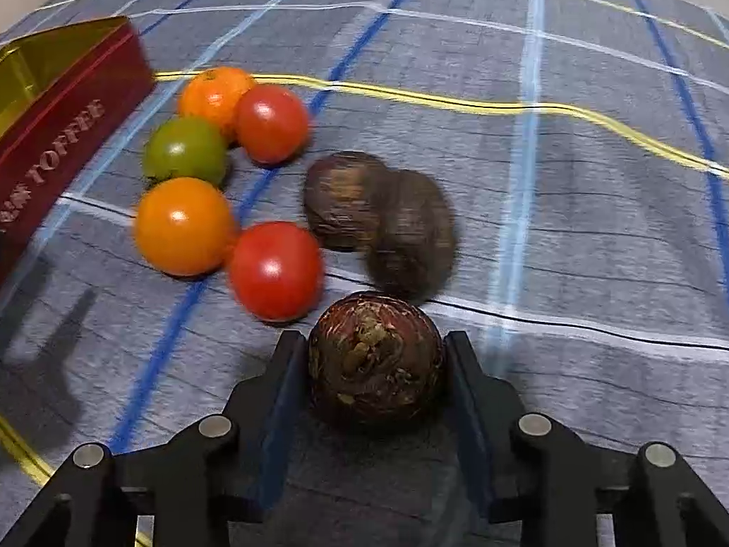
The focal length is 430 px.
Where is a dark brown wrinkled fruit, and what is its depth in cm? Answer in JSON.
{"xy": [376, 367], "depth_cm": 10.2}
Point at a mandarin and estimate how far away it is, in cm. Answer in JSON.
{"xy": [217, 95], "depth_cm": 17.7}
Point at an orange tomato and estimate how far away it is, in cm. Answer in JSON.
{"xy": [185, 226], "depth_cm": 13.2}
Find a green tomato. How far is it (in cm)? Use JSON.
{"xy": [185, 152], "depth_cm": 15.2}
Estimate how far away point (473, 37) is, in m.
0.253
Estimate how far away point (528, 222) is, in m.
0.158
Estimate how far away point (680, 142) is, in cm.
18.3
